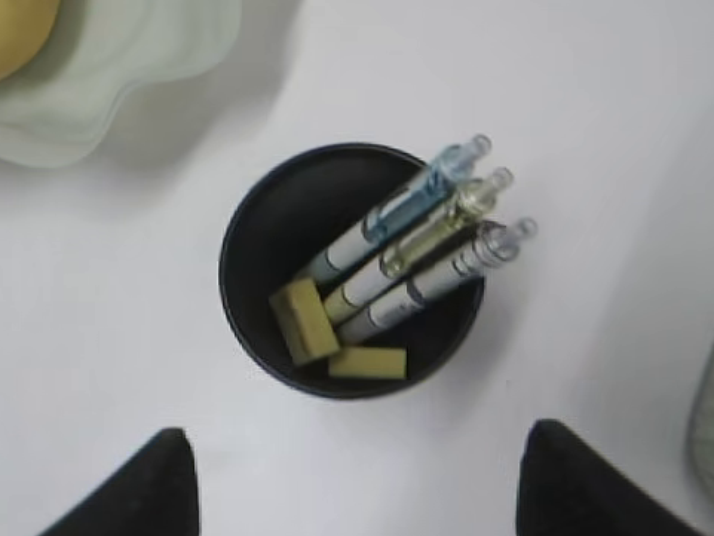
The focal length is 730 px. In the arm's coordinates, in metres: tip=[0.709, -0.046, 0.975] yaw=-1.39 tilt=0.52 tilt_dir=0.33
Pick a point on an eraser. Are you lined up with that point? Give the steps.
Eraser: at (355, 363)
Where the gripper would land: (391, 428)
Error right in the picture ≈ -0.013 m
Error up in the picture ≈ 0.028 m
Picture right, in the arm's axes = (cos(yaw), sin(yaw)) = (cos(-1.39), sin(-1.39)) = (0.180, -0.984)
Picture up, in the arm's axes = (-sin(yaw), cos(yaw)) = (0.984, 0.180)
Move = error right × picture right + error up × picture up = -0.013 × (0.180, -0.984) + 0.028 × (0.984, 0.180) = (0.025, 0.018) m
Target = tip + move = (0.709, -0.046) + (0.025, 0.018) = (0.734, -0.028) m
Length of the move = √(0.025² + 0.018²) = 0.031 m
Lined up (within 0.02 m)? 0.031 ≥ 0.02, so no
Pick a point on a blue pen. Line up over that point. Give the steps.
Blue pen: at (434, 184)
Where the gripper would land: (391, 428)
Error right in the picture ≈ 0.016 m
Error up in the picture ≈ 0.077 m
Picture right, in the arm's axes = (cos(yaw), sin(yaw)) = (cos(-1.39), sin(-1.39)) = (0.180, -0.984)
Picture up, in the arm's axes = (-sin(yaw), cos(yaw)) = (0.984, 0.180)
Move = error right × picture right + error up × picture up = 0.016 × (0.180, -0.984) + 0.077 × (0.984, 0.180) = (0.079, -0.002) m
Target = tip + move = (0.709, -0.046) + (0.079, -0.002) = (0.788, -0.048) m
Length of the move = √(0.079² + (-0.002)²) = 0.079 m
Already lined up (within 0.02 m)? 0.079 ≥ 0.02, so no
